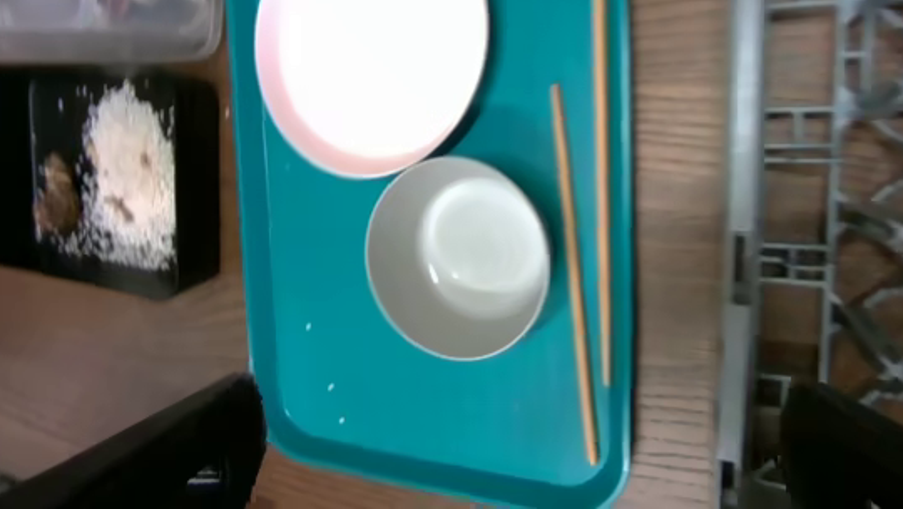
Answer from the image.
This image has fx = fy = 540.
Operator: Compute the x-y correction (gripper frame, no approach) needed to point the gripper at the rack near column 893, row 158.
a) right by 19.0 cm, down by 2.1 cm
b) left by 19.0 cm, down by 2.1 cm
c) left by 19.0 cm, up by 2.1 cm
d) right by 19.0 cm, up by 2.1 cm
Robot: a) right by 19.0 cm, down by 2.1 cm
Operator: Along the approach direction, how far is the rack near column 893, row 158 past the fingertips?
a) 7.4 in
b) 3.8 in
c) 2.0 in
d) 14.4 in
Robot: a) 7.4 in
